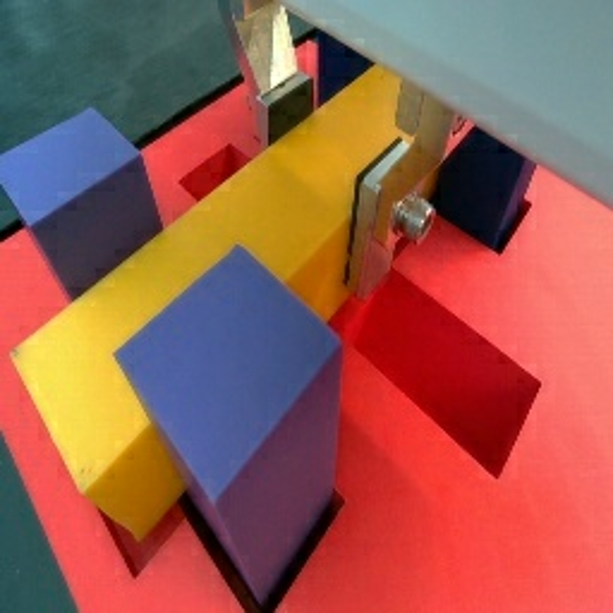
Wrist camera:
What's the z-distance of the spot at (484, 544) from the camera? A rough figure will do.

About 4 inches from the camera.

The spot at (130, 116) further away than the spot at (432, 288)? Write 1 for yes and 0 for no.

1

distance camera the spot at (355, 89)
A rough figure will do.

Its depth is about 6 inches.

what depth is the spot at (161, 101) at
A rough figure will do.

Somewhere near 12 inches.

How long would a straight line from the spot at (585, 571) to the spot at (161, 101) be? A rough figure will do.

roughly 13 inches

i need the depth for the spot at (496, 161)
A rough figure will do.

5 inches or so.

